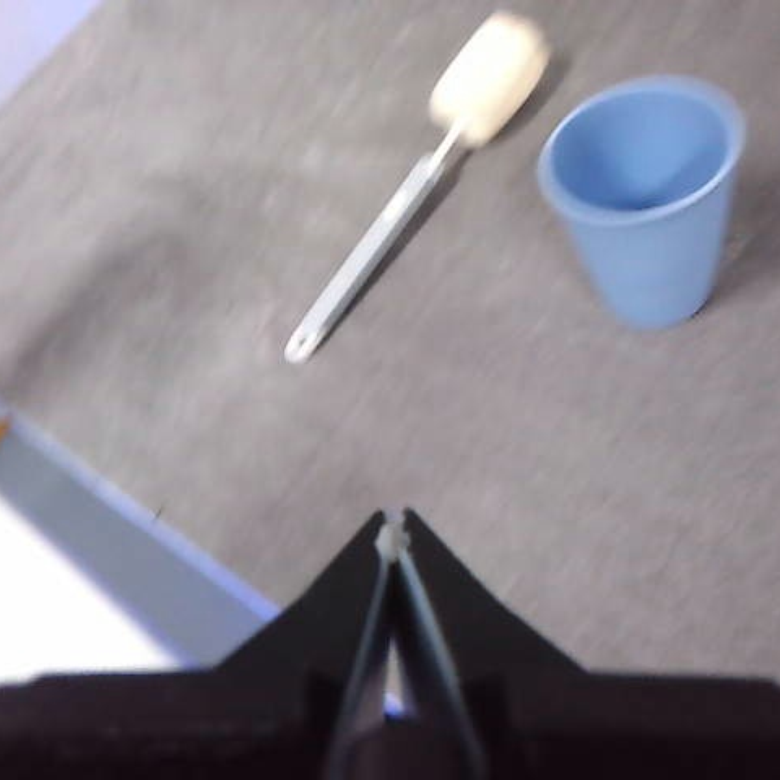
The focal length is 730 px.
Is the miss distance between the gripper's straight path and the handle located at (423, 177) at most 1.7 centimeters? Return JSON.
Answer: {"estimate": false}
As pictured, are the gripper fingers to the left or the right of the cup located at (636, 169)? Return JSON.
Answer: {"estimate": "left"}
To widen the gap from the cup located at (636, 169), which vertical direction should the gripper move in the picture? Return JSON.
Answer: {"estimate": "down"}
